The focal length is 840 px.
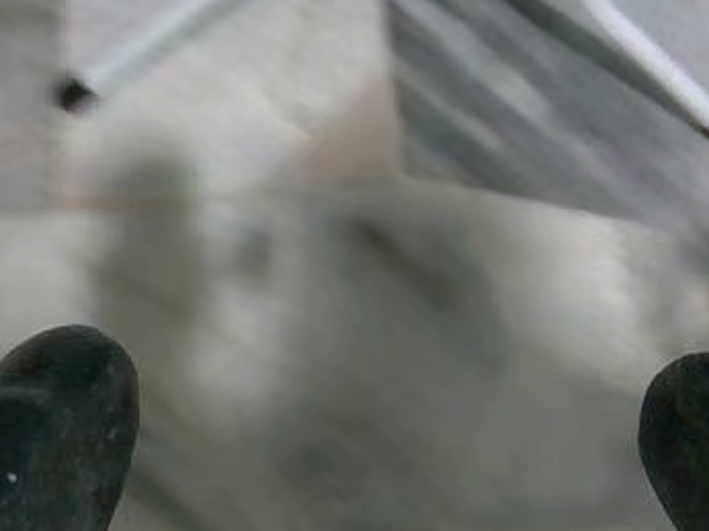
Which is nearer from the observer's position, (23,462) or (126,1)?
(23,462)

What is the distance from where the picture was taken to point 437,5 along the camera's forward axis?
78.0cm

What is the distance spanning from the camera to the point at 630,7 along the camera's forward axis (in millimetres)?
815

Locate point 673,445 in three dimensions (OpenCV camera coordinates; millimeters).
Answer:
(36, 21, 94)

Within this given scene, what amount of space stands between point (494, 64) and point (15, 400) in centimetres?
74.0

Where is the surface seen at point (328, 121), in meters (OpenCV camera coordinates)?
(-0.022, -0.123, 0.728)

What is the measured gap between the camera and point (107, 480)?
0.295 ft

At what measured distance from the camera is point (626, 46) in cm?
71.6

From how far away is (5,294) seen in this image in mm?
650

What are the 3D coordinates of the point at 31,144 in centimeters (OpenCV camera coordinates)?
(-26.8, -10.0, 69.0)

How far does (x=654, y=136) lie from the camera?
0.778 m

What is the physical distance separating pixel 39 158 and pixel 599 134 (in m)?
0.491

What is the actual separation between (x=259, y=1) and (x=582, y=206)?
342mm

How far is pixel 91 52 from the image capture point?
28.41 inches

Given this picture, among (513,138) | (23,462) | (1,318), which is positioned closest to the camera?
(23,462)

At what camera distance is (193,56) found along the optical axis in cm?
72.8

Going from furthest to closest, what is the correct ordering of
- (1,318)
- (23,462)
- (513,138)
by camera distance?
(513,138) > (1,318) > (23,462)

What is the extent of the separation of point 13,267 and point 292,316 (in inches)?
8.90

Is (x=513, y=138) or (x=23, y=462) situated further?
(x=513, y=138)

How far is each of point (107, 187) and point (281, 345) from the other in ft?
0.636

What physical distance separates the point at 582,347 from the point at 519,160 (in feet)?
0.569

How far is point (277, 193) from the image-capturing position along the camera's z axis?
2.308ft
